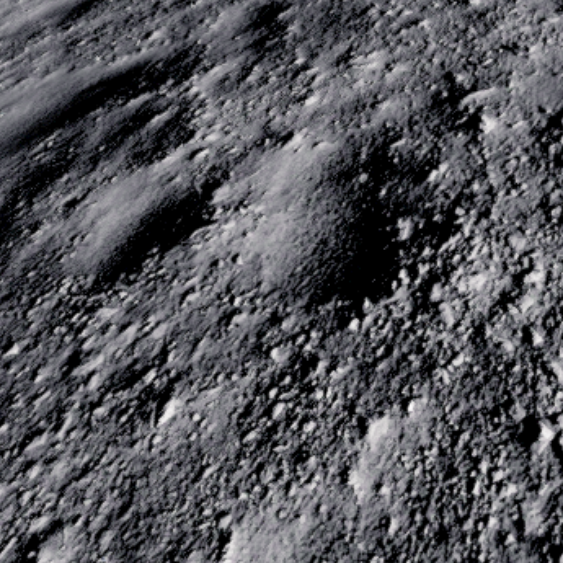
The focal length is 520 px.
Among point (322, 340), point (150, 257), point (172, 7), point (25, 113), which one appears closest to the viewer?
point (322, 340)

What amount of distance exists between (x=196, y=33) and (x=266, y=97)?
1505 mm

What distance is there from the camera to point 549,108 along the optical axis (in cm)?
218

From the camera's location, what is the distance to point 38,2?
6.63m

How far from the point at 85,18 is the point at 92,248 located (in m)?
3.84

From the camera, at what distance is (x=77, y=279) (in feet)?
8.33

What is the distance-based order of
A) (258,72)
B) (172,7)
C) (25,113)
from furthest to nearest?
(172,7) > (25,113) > (258,72)

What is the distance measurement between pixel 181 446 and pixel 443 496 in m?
0.84

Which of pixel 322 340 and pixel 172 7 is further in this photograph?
pixel 172 7

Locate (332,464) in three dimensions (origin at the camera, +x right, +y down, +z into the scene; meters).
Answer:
(0.15, 0.52, 1.46)

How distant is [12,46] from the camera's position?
5700 mm

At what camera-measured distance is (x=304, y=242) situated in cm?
215

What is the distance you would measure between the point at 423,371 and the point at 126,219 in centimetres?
178

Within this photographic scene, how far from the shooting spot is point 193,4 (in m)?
4.83

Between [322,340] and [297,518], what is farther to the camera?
[322,340]

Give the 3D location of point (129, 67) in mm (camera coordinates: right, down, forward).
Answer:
(-1071, -1569, 4238)

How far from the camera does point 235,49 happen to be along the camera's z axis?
12.5 feet

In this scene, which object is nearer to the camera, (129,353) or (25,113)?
(129,353)

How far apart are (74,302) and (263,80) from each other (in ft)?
5.79

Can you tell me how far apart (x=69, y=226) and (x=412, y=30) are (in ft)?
7.27

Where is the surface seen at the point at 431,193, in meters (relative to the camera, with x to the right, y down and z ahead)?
(0.62, -0.36, 2.08)

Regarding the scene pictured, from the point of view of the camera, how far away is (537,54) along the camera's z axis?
249 centimetres

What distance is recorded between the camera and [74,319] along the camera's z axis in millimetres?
2348
